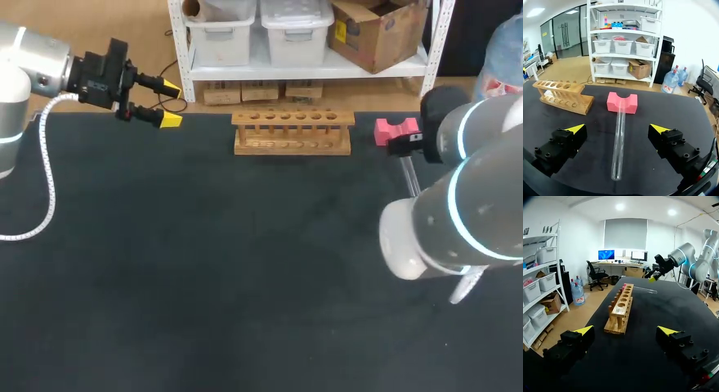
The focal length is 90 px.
- Could you estimate how far the rack at (564, 96) is from the camera (cm)?
- Maybe 24.7 cm.
- I want to know how far the pink block at (622, 102) is from the camera. Use cm.
- It's about 24.3 cm away.
- does the surface at (558, 108) sit closer to the lens than the surface at (685, 131) does
Reply YES or NO.
- NO
- Which is farther out, the surface at (576, 113) or the surface at (637, 135)?
- The farther one is the surface at (576, 113).
- Quick sanity check: the surface at (609, 108) more than 30 cm out from the camera? Reply YES or NO.
- NO
